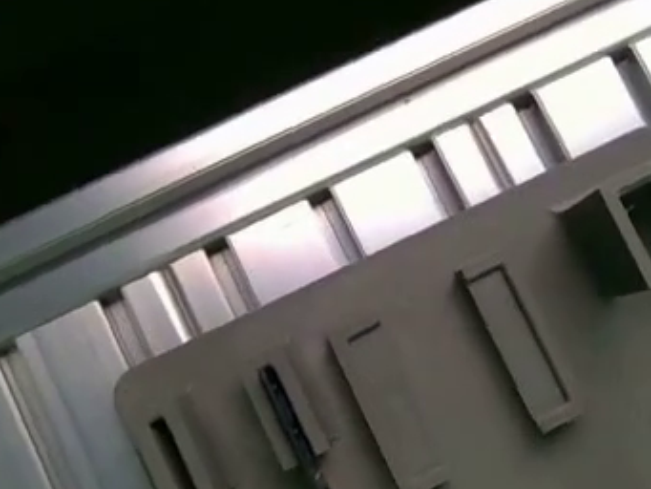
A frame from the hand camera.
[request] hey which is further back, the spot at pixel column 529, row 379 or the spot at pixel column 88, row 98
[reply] spot at pixel column 88, row 98
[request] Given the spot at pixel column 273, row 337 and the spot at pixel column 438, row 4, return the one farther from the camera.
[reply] spot at pixel column 438, row 4
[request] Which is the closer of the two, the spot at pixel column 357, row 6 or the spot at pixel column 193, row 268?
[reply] spot at pixel column 193, row 268
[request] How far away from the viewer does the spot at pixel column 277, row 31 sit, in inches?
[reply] 40.9
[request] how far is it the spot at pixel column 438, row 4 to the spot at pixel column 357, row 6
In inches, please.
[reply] 4.5
